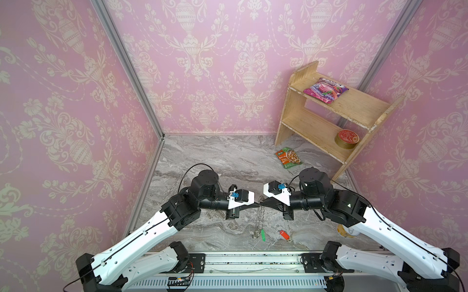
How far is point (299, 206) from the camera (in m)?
0.530
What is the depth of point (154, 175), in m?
1.038
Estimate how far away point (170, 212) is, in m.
0.473
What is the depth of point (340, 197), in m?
0.476
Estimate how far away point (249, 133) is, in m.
1.271
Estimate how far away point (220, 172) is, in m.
1.043
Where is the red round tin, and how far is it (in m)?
(346, 139), 0.863 m
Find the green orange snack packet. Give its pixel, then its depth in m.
(287, 157), 1.095 m
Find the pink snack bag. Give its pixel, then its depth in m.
(326, 90), 0.763 m
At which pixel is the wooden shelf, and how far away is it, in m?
(321, 112), 1.080 m
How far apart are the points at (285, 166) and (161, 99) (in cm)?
82.7
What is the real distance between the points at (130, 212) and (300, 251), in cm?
84.6
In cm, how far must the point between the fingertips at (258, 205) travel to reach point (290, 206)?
10.3
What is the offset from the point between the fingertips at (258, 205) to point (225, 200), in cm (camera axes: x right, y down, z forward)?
-10.3, -3.0, -5.0
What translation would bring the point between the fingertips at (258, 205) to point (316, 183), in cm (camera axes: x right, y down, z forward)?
13.7, -9.2, -11.8
